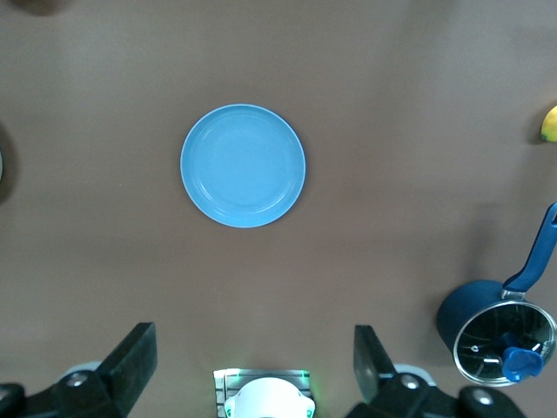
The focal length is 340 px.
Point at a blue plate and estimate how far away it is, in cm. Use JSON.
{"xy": [242, 163], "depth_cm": 55.6}
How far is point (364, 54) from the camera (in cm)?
51.4
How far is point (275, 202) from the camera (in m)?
0.574
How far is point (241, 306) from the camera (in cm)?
63.9
